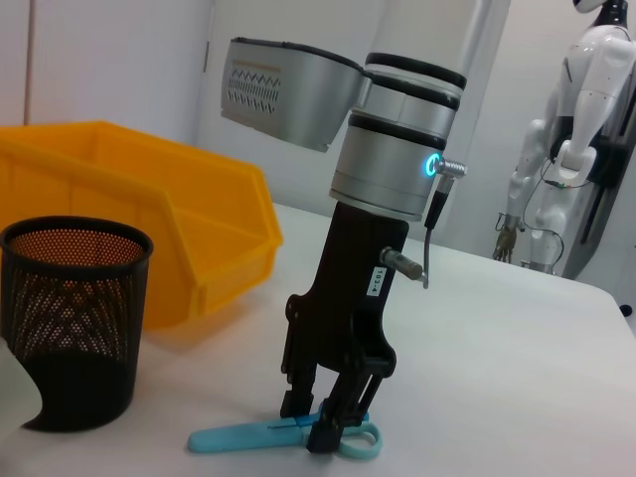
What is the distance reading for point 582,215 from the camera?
6.768ft

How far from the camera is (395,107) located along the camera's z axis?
0.312m

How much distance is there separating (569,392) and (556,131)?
67.27 inches

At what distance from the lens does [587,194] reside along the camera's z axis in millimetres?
2034

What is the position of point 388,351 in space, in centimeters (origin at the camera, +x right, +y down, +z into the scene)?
(4.4, 6.4, 35.1)

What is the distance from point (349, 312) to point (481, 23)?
17.1cm

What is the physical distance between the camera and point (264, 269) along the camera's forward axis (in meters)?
0.541

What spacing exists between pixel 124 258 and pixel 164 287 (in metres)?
0.061

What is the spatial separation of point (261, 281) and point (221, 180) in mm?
100

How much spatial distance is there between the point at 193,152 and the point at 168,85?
0.267m

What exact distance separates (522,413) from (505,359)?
0.088 metres

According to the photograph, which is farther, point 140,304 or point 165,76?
point 165,76

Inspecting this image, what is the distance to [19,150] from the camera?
465 millimetres

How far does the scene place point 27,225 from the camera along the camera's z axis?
0.366m

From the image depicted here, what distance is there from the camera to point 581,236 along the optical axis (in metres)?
2.075

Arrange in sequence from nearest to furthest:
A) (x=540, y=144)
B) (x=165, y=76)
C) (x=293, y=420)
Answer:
(x=293, y=420) → (x=165, y=76) → (x=540, y=144)

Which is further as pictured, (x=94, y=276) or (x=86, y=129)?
(x=86, y=129)

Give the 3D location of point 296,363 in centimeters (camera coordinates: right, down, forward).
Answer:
(-0.9, 7.6, 37.4)

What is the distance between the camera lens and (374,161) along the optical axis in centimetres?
31.9

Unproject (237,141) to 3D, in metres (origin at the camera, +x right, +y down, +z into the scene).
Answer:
(-0.112, -0.150, 0.913)

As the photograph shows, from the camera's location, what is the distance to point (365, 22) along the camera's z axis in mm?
820

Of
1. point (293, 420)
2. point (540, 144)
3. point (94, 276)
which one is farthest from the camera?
point (540, 144)

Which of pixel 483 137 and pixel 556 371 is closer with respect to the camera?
pixel 556 371
